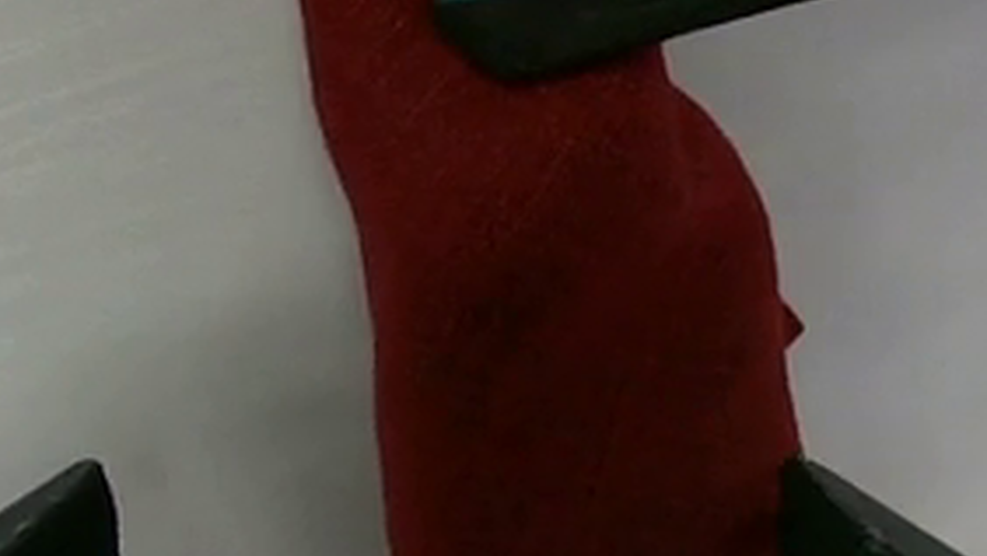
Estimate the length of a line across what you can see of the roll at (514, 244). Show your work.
Actual span ≈ 4.6 cm
Opposite edges: (364, 280), (753, 188)
Span in pixels = sqrt((753 - 364)^2 + (280 - 188)^2) = 400 px
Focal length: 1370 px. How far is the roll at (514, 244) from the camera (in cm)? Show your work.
Depth = focal length * actual span / span in pixels = 1370 * 4.6 / 400 = 15.8 cm
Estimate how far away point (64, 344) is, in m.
0.166
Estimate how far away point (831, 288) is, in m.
0.203
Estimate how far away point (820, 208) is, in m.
0.200
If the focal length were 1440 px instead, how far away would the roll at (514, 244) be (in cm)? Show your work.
Depth = focal length * actual span / span in pixels = 1440 * 4.6 / 400 = 16.6 cm
